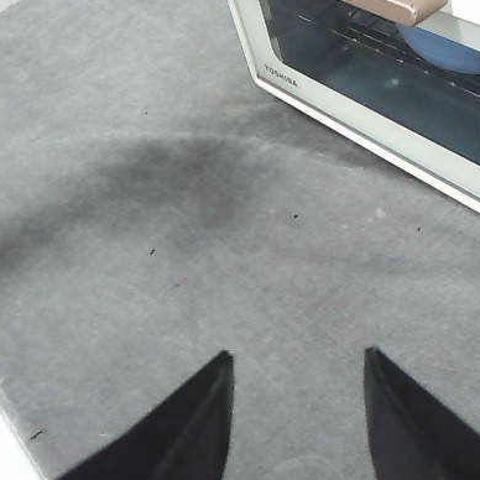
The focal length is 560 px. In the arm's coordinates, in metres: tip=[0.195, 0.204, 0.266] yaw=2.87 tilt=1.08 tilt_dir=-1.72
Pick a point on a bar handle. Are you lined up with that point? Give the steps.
Bar handle: at (402, 0)
Going straight down, the gripper lands: below the image
Error right in the image ~ 0.046 m
Error up in the image ~ 0.213 m
Image right, in the arm's axes = (cos(yaw), sin(yaw)) = (cos(2.87), sin(2.87)) = (-0.963, 0.268)
Image up, in the arm's axes = (-sin(yaw), cos(yaw)) = (-0.268, -0.963)
Move = error right * image right + error up * image up = 0.046 * (-0.963, 0.268) + 0.213 * (-0.268, -0.963) = (-0.101, -0.193) m
Target = tip + move = (0.195, 0.204) + (-0.101, -0.193) = (0.094, 0.011) m
Length of the move = sqrt((-0.101)**2 + (-0.193)**2) = 0.218 m
Lined up (within 0.02 m)? 0.218 >= 0.02, so no
